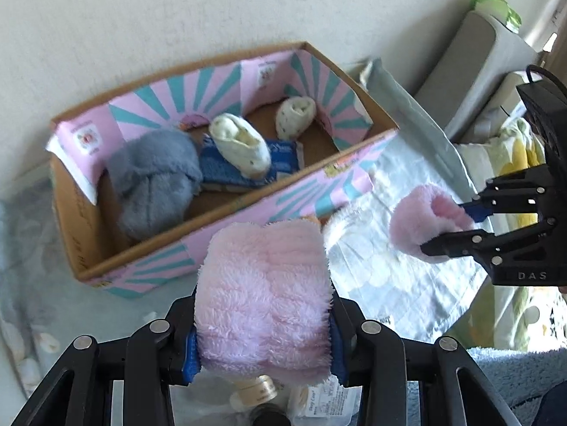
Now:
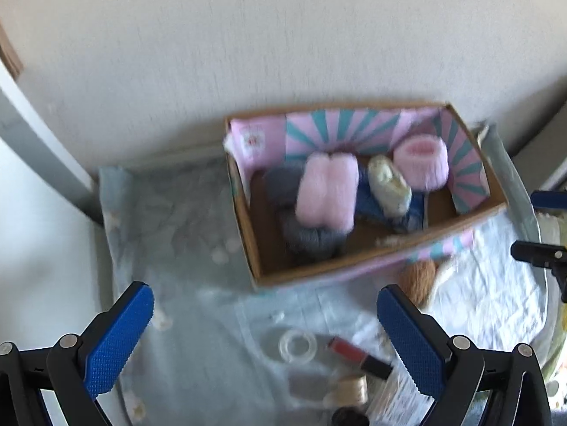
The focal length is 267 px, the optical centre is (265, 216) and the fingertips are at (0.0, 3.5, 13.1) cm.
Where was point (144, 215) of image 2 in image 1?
[20, 242]
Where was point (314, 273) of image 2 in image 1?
[141, 255]
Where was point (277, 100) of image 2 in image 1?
[99, 88]
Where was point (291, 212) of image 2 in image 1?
[129, 199]
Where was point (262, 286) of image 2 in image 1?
[87, 282]
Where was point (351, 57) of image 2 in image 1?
[163, 20]
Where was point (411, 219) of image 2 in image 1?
[280, 175]
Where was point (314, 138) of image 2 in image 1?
[151, 116]
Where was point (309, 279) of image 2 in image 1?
[140, 262]
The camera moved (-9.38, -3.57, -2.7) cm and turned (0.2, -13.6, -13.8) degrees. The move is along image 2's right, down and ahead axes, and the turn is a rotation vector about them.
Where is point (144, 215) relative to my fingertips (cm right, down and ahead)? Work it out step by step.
Match in image 1: (20, 242)
Lens distortion: too large to triangulate
Depth ≈ 33.0 cm
Right of the camera ≈ -16.2 cm
Down from the camera ≈ -0.1 cm
Offset = (right, down, depth) - fingertips = (-16.2, -0.1, 33.0) - (0.0, 3.5, 13.1) = (-16.2, -3.6, 19.9) cm
Between the fingers? no
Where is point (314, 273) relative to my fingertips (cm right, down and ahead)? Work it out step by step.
Match in image 1: (141, 255)
Lens distortion: too large to triangulate
Depth ≈ 20.7 cm
Right of the camera ≈ 3.8 cm
Down from the camera ≈ 4.6 cm
Offset = (right, down, depth) - fingertips = (3.8, 4.6, 20.7) - (0.0, 3.5, 13.1) = (3.8, 1.1, 7.6) cm
Between the fingers? no
